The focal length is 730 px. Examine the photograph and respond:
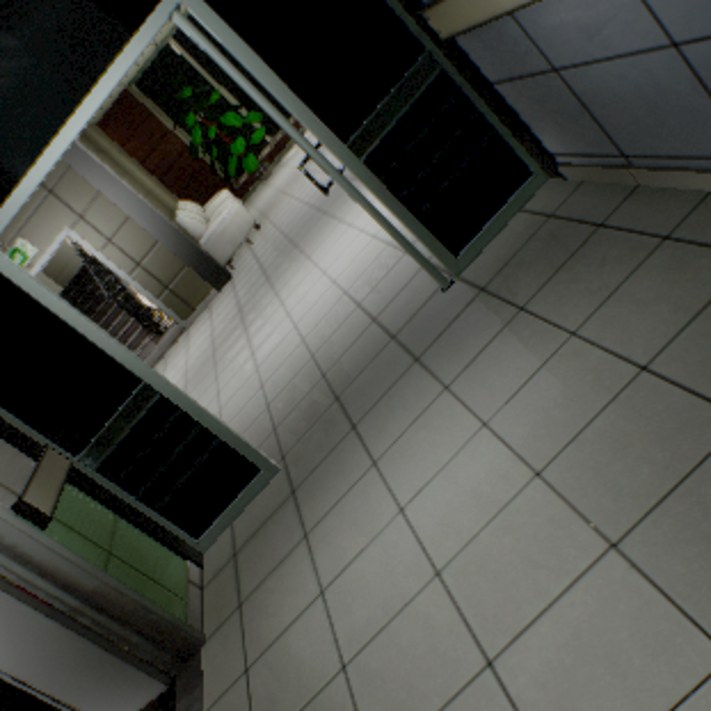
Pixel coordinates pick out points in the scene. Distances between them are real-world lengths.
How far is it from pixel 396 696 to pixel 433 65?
312cm

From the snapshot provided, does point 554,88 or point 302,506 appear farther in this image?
point 302,506

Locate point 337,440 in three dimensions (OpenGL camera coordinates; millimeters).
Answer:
(-106, -490, -4044)

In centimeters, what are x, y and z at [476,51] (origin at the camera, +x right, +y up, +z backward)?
(57, 141, -367)

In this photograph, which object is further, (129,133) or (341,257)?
(129,133)

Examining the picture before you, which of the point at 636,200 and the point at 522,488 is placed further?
the point at 636,200

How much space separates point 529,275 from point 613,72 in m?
1.03

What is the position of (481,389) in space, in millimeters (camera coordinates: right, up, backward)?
(547, -168, -3233)

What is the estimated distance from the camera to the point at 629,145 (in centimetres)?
322

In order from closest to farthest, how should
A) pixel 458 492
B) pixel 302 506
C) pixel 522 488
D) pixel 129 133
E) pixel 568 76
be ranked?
pixel 522 488 < pixel 458 492 < pixel 568 76 < pixel 302 506 < pixel 129 133

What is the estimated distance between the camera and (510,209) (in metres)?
4.26

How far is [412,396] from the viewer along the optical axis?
12.1 feet

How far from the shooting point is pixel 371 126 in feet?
13.1

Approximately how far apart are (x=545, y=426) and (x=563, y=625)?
86 centimetres

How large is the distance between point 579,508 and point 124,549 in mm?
2547

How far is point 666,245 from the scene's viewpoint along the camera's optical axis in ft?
9.59

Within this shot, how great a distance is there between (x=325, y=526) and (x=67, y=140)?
2.29 metres

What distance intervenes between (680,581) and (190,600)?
9.07 feet

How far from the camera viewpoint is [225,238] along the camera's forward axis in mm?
11178

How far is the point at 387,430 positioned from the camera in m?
3.65

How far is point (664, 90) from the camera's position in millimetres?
2680

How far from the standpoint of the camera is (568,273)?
3.36m

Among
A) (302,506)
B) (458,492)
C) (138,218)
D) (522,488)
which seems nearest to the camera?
(522,488)
